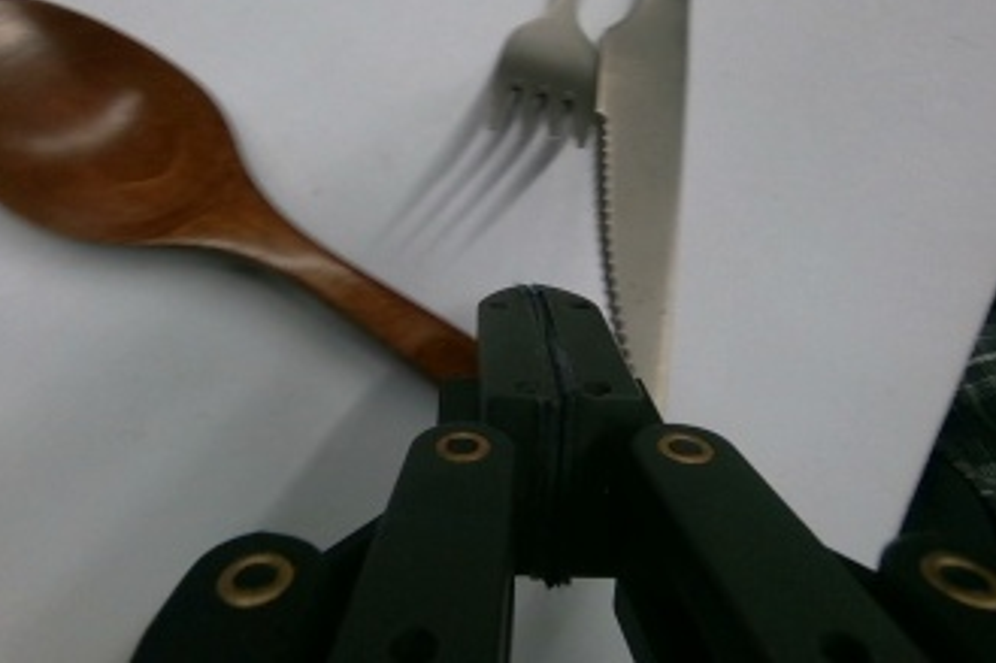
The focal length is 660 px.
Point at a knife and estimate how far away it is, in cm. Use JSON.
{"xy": [646, 40], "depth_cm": 15.9}
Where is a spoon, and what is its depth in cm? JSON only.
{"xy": [77, 125], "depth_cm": 12.6}
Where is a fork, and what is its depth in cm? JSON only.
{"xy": [543, 74], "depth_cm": 15.2}
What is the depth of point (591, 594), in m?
0.093
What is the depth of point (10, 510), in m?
0.104
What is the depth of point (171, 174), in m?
0.128
